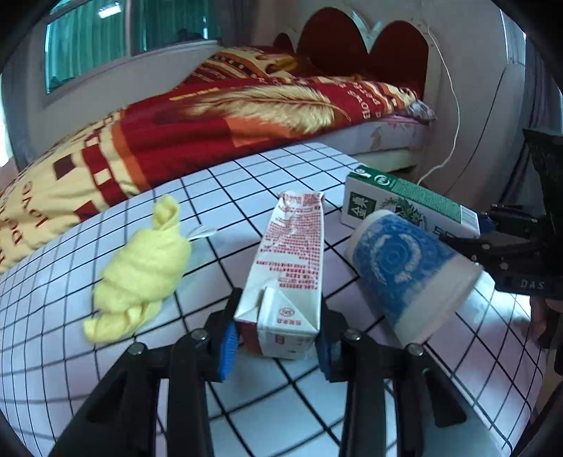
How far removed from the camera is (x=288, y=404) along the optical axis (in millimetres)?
101

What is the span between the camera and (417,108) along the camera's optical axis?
564 millimetres

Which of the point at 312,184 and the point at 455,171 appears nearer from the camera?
the point at 312,184

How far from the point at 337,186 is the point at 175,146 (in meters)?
0.258

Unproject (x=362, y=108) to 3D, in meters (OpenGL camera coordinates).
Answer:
(0.222, 0.340, -0.447)

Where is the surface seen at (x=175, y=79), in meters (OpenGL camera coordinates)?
(-0.764, 1.211, -1.152)

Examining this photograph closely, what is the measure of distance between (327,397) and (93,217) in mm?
374

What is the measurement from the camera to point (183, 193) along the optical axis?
0.879 ft

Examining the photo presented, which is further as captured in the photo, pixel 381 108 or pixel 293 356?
pixel 381 108

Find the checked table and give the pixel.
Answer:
[86,371]

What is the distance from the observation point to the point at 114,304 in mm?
121

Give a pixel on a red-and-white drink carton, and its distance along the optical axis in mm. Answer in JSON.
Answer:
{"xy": [289, 253], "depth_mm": 110}

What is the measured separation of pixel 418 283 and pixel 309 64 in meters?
1.411

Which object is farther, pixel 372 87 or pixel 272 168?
pixel 372 87

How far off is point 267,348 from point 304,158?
305 millimetres

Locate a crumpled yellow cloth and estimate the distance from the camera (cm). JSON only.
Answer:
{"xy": [140, 268], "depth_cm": 12.9}

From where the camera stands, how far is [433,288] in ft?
0.289

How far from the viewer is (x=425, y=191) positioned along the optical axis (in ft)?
0.497

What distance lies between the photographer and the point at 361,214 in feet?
0.618

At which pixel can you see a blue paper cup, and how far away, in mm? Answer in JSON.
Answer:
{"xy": [405, 268], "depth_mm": 102}

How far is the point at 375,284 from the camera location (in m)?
0.121
